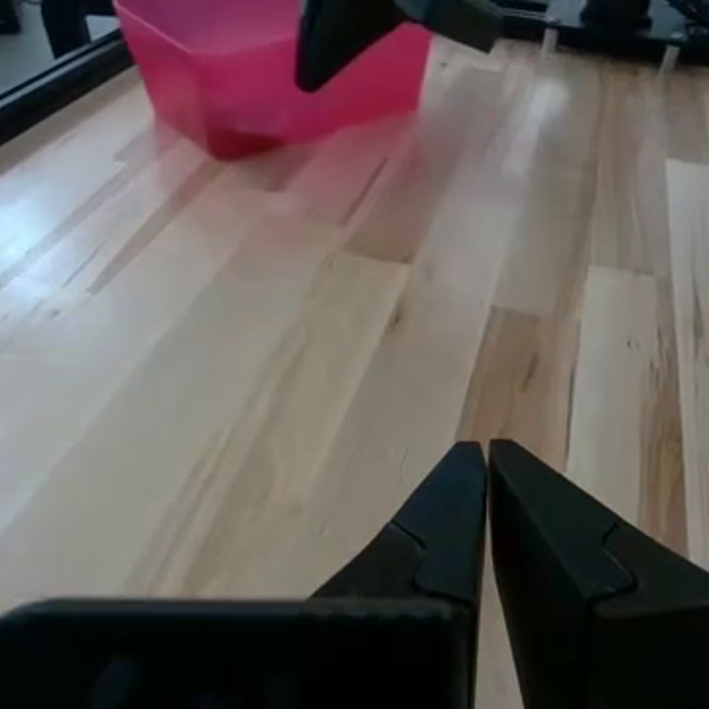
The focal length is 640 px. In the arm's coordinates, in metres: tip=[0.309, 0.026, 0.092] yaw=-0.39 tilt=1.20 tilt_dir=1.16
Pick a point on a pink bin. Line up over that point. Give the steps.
Pink bin: pixel (280, 117)
Going straight down, the gripper lands at: (446, 707)
Gap right in the picture ~ -0.103 m
Gap up in the picture ~ 0.334 m
Picture right, in the arm's axes = (cos(yaw), sin(yaw)) = (cos(-0.39), sin(-0.39)) = (0.925, -0.380)
Picture up, in the arm's axes = (-sin(yaw), cos(yaw)) = (0.380, 0.925)
Move = gap right * picture right + gap up * picture up = -0.103 * (0.925, -0.380) + 0.334 * (0.380, 0.925) = (0.032, 0.348) m
Goal = tip + move = (0.309, 0.026) + (0.032, 0.348) = (0.341, 0.374) m
Distance to move = sqrt(0.032**2 + 0.348**2) = 0.349 m
Lined up to begin with (within 0.02 m)? 0.349 >= 0.02, so no
